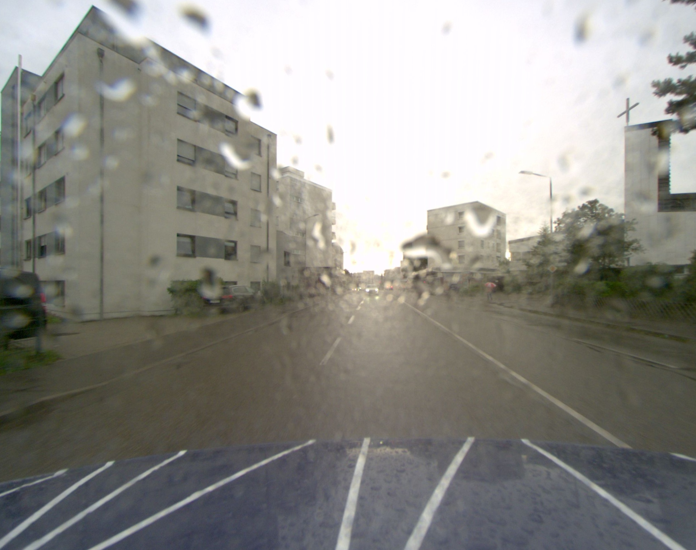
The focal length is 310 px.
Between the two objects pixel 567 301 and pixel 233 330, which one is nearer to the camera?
pixel 233 330

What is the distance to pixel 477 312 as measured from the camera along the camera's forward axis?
53.7 ft

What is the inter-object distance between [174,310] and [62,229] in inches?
304

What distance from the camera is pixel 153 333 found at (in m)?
11.3

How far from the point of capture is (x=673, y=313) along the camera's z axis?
10.6 m

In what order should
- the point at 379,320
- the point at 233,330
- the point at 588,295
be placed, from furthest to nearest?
the point at 588,295, the point at 379,320, the point at 233,330

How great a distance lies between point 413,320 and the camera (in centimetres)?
1256

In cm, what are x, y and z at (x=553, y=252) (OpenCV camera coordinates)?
(2464, -270, 3522)

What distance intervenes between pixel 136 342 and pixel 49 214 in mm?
16393

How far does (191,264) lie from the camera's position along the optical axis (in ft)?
64.6

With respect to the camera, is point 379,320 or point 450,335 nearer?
point 450,335

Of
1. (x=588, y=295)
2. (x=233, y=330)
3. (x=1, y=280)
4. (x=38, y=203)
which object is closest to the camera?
(x=1, y=280)

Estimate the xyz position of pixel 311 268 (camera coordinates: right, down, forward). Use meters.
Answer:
(-4.72, -0.80, 41.96)

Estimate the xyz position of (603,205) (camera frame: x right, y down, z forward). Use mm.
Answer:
(15333, -4136, 17478)

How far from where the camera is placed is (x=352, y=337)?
9.44 m

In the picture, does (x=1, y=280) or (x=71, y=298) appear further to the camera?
(x=71, y=298)

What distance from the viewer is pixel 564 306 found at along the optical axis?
17479 mm

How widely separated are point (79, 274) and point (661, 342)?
24.0m

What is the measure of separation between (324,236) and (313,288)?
18724 mm

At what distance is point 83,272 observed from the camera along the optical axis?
54.0ft

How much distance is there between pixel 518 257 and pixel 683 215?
53.0 ft

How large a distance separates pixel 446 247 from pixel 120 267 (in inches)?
2081

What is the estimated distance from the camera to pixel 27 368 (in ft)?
20.0
